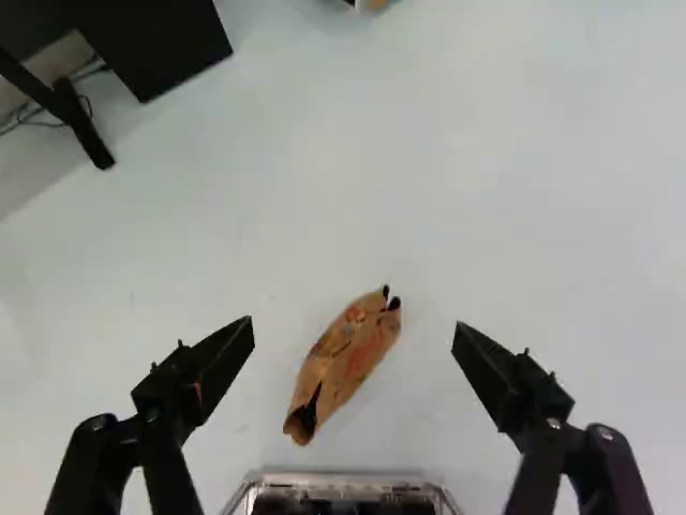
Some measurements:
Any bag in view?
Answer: yes
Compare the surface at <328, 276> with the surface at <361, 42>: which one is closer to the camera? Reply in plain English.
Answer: That would be the surface at <328, 276>.
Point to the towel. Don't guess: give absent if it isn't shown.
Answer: absent
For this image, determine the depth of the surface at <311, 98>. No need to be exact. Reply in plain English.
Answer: 1086 mm, roughly.
